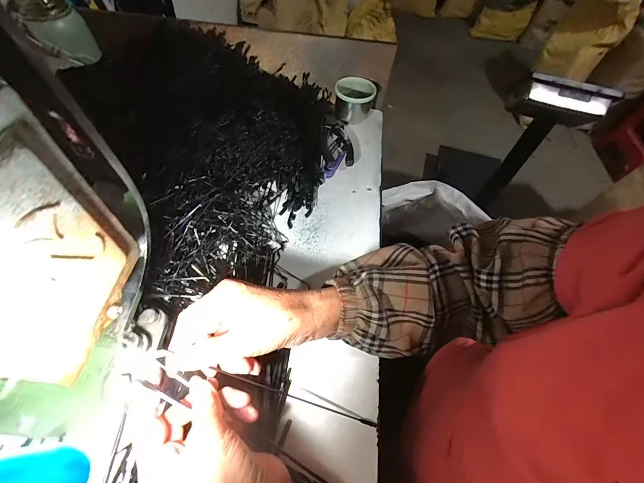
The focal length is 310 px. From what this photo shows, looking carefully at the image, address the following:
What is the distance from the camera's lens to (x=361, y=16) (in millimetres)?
1932

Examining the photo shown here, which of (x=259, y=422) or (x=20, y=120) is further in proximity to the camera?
(x=259, y=422)

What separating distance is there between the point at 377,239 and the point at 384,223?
65.8cm

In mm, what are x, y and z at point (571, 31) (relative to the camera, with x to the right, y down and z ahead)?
(1346, -1135, 1653)

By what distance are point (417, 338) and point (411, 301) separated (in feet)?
0.148

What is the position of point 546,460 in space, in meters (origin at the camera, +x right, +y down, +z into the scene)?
(0.144, 0.140, 0.196)

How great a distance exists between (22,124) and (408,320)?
28.6 cm

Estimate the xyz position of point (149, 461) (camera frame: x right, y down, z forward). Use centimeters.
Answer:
(-11.9, 15.1, 21.1)

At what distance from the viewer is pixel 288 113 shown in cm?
50.7

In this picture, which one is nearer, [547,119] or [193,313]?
[193,313]

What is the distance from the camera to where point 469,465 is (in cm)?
25.6

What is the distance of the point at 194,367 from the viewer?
257 mm

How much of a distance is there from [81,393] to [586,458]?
0.386 metres

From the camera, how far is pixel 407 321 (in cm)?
28.7

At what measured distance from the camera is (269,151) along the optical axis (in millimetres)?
407

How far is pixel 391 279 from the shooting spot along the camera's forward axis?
0.273 m

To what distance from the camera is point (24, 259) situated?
0.129m

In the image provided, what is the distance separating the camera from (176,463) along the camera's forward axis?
0.205 metres

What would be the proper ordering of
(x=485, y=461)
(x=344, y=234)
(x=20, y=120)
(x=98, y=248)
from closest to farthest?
(x=20, y=120), (x=98, y=248), (x=485, y=461), (x=344, y=234)

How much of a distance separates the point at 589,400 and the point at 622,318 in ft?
0.176

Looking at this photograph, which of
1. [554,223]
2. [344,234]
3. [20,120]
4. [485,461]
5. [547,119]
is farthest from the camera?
[547,119]

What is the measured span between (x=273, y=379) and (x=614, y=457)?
0.823 ft

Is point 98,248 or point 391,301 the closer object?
point 98,248
